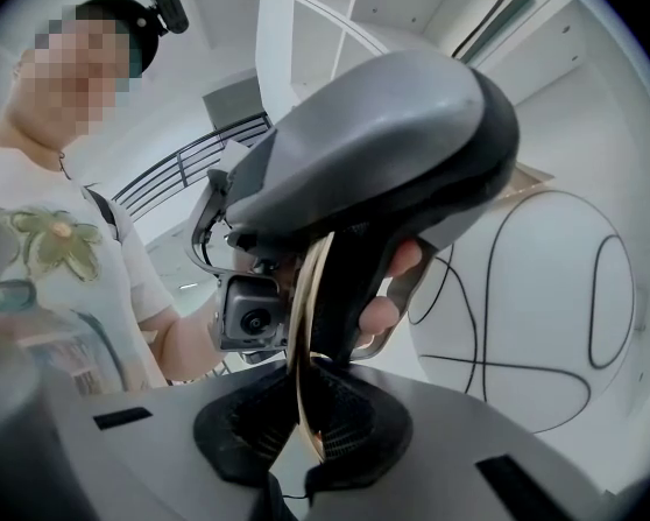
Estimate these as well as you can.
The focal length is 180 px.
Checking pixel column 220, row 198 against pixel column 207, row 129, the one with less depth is pixel column 220, row 198.
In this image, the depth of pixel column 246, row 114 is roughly 2.48 m.
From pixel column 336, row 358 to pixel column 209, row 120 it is 4.00 m.
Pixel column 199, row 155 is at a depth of 2.23 m.
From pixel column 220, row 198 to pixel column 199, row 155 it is 3.30 m.
